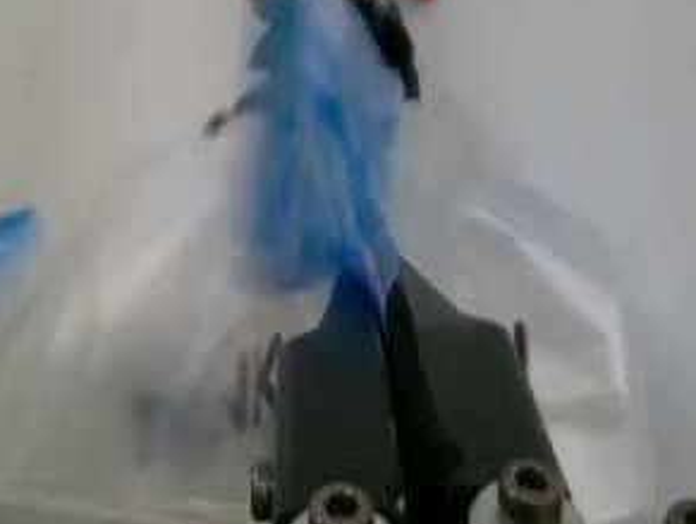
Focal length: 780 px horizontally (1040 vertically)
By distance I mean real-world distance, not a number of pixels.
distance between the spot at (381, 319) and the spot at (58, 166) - 48.0 cm
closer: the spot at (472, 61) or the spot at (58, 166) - The spot at (472, 61)
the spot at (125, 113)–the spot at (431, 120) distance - 21.8 cm
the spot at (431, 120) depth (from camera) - 45.2 cm
